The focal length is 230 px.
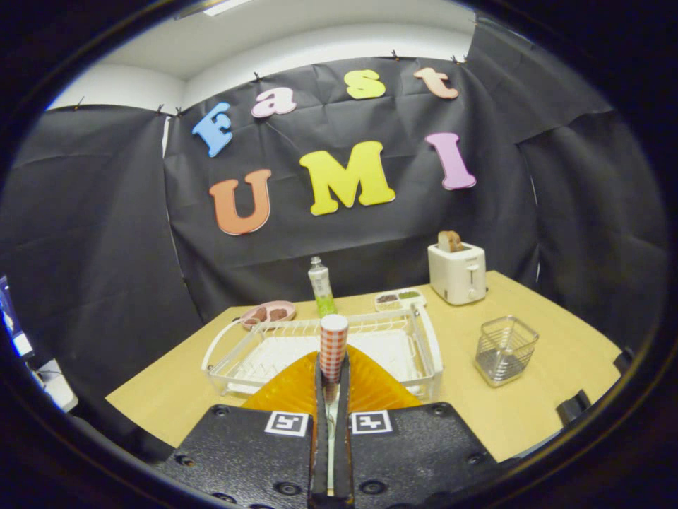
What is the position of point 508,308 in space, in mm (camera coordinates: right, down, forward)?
(487, 172, 496)

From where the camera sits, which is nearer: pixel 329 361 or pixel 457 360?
pixel 329 361

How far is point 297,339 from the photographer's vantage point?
0.55 m

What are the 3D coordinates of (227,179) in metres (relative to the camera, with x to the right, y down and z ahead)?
(-0.535, -0.422, 0.952)

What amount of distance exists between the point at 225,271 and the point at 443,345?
982 mm

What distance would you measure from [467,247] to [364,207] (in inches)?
18.21

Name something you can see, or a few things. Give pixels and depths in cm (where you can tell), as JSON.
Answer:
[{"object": "spoon", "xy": [333, 346], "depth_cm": 10.3}, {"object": "desk", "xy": [539, 403]}, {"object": "plate", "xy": [282, 309], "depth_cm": 80.5}, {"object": "rack", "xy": [433, 346], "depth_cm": 29.4}]

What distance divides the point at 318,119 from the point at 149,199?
0.96 m

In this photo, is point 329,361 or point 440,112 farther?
point 440,112

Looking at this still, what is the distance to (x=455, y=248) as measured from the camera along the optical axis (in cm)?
66.2

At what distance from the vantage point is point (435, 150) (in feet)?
2.83

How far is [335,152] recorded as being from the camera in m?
0.91

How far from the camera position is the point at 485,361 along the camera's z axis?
0.30m

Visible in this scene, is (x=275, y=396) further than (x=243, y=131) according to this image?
No

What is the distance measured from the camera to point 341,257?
96.8cm

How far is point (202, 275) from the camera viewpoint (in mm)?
1022

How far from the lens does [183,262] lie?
1.00 m

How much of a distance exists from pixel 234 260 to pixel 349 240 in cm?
54.5
